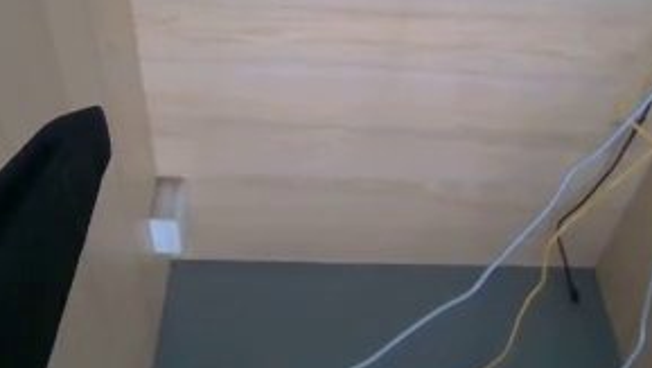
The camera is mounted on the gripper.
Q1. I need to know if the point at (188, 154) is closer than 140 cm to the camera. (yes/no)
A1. yes

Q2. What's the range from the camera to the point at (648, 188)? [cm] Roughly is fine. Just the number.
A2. 109

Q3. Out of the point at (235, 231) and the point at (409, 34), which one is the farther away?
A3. point at (235, 231)

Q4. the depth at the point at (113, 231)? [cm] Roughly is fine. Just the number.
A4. 85

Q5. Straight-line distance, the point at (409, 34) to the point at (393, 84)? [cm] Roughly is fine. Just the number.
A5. 8

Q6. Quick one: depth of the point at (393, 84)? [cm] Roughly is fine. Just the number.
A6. 98

